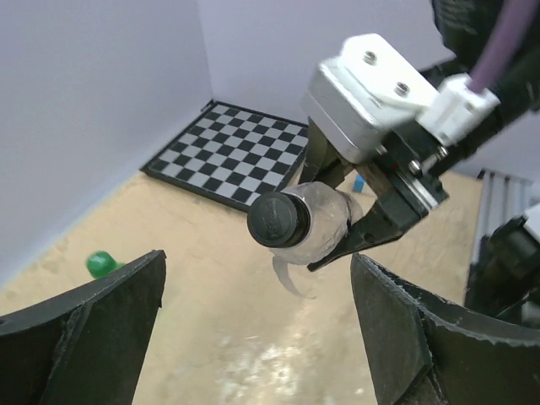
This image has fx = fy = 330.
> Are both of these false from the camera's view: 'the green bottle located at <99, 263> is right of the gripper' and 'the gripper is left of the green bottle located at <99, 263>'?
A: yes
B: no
A
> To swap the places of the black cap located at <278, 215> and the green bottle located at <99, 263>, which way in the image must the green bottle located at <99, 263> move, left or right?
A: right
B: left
A
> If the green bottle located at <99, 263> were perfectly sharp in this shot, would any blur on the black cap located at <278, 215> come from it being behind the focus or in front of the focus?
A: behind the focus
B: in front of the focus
B
